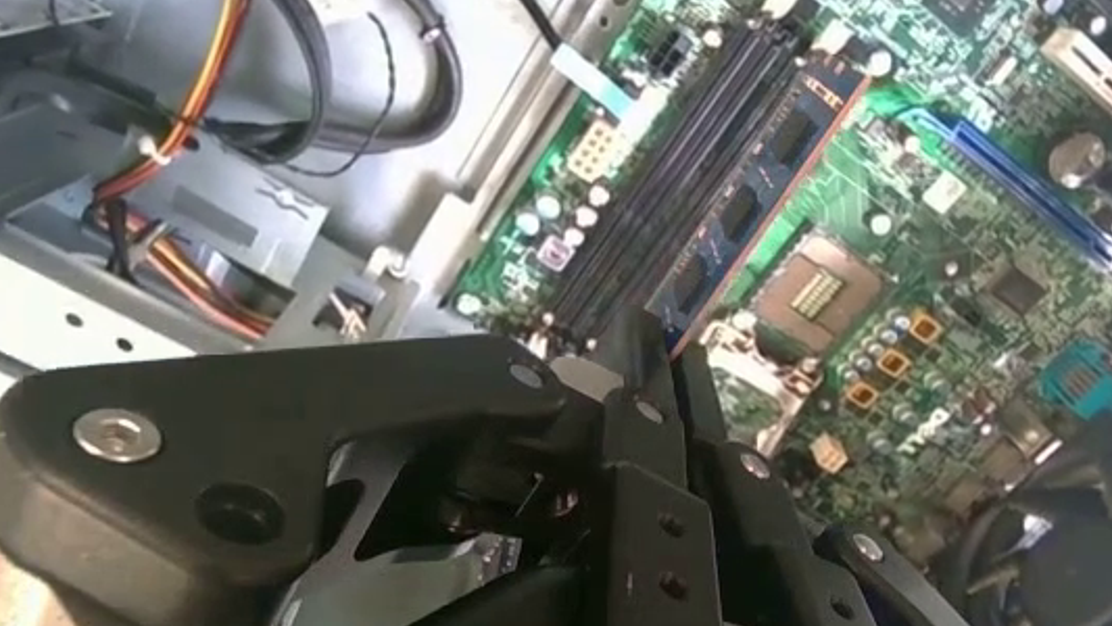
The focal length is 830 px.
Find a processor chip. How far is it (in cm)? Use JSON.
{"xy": [820, 289], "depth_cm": 32.4}
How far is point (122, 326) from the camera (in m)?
0.17
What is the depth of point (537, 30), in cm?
28.8
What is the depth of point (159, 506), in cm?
6.5
